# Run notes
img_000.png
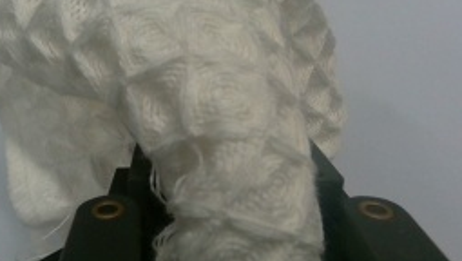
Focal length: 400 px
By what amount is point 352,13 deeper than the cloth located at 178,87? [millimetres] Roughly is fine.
185
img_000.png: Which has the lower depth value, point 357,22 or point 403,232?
point 403,232
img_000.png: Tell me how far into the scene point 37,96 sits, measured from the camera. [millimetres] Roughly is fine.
107
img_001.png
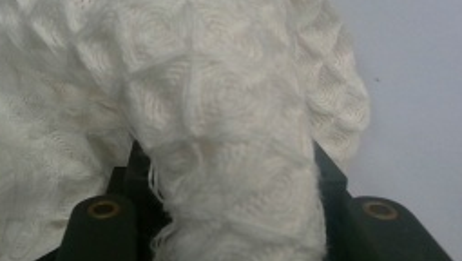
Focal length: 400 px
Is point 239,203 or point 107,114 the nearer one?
point 239,203
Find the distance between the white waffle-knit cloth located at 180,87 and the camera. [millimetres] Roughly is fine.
72
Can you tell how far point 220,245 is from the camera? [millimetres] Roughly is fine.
67
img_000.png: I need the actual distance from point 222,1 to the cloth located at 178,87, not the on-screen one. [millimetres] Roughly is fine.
23
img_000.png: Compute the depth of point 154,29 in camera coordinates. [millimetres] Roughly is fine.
76
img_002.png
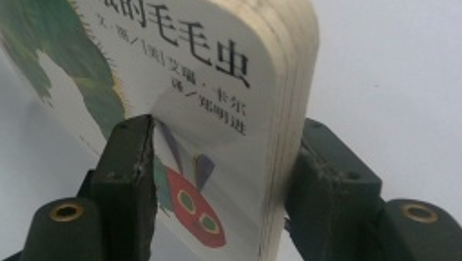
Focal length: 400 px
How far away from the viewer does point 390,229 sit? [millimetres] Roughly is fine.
70
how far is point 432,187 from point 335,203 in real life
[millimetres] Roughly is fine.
148
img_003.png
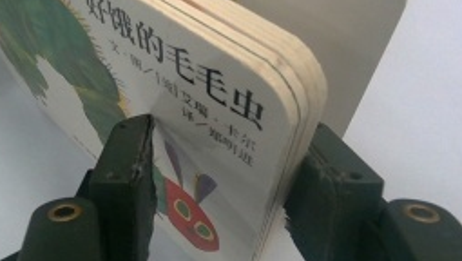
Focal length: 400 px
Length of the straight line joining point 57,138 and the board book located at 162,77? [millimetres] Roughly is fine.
148
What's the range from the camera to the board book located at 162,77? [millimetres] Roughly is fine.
80
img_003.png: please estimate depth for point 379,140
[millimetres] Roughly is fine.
215
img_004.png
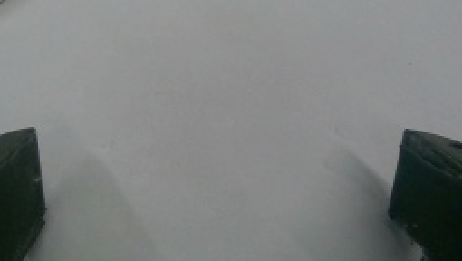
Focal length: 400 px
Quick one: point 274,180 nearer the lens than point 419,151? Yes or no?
no
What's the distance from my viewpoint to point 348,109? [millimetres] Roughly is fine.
119
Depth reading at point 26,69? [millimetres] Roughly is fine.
112
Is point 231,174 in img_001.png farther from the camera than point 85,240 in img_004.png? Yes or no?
no
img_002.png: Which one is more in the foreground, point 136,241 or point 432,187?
point 136,241
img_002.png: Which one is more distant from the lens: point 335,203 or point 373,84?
point 373,84
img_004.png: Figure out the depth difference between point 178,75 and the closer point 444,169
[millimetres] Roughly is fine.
40
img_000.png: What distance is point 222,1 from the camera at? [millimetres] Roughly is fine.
81
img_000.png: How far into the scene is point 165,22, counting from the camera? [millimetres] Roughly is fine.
76
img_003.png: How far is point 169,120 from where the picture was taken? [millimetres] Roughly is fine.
90
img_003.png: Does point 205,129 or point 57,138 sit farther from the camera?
point 57,138
